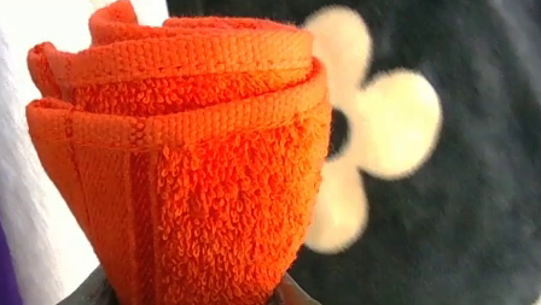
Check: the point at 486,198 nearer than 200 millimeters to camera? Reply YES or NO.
NO.
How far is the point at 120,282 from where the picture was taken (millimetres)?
I'd say 95 millimeters.
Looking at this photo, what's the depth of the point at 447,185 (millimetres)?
252 millimeters or so.
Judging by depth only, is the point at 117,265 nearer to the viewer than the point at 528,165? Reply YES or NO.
YES.
